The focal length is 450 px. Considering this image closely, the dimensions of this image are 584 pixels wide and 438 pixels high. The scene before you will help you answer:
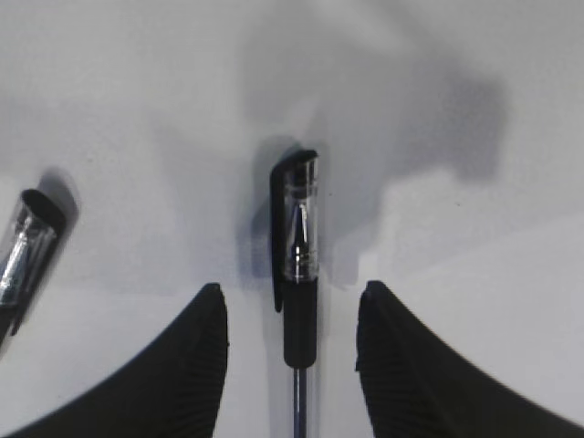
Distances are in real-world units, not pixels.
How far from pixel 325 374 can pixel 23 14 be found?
0.135 m

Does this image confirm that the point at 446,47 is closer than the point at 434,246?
Yes

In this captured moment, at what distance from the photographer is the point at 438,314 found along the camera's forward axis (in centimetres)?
14.2

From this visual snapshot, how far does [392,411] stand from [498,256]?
67mm

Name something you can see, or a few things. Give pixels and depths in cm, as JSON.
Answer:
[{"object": "pen", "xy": [298, 265], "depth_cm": 12.7}]

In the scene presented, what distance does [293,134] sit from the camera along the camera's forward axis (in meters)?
0.119

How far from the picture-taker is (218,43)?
11.0 centimetres

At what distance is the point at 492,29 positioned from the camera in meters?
0.109

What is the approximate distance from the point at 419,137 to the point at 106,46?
82 mm

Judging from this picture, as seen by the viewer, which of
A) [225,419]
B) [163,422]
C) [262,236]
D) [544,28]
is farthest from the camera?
[225,419]

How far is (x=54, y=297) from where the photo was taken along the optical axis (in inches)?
5.51

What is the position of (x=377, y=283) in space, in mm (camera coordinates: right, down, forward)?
(22, 22, 117)

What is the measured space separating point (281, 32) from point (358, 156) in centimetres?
3.7

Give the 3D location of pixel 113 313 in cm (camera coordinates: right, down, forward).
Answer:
(-5.7, 3.5, 14.2)

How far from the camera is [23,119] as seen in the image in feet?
0.387

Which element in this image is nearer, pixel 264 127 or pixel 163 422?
pixel 163 422

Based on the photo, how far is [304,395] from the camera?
0.152 m

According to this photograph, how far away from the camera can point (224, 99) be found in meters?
0.115
